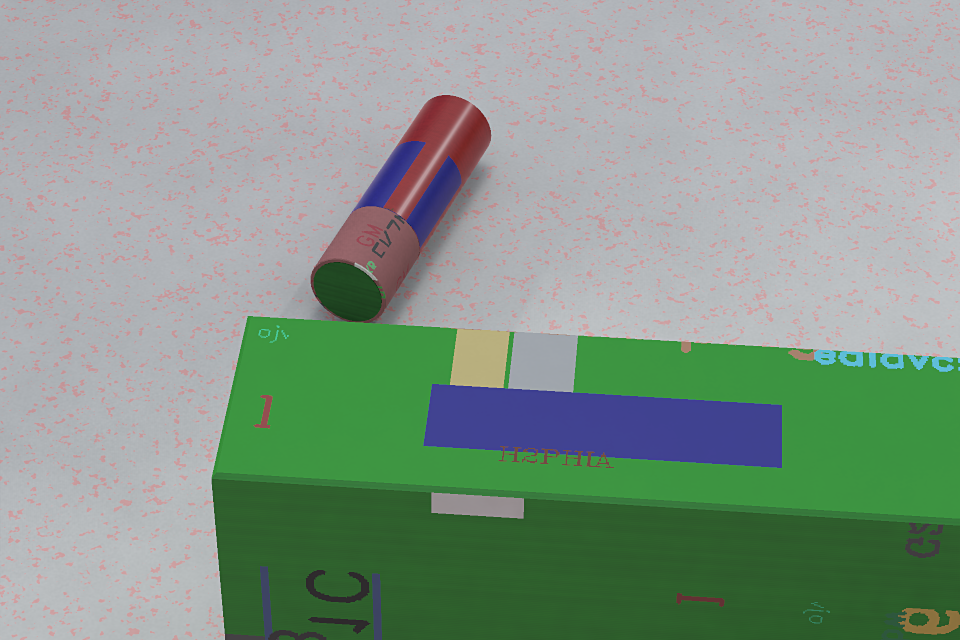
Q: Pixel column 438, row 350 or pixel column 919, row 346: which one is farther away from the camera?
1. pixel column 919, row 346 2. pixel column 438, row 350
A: 1. pixel column 919, row 346
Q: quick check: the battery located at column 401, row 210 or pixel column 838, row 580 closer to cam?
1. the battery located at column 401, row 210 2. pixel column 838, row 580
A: 2. pixel column 838, row 580
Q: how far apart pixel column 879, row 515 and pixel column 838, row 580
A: 1.6 cm.
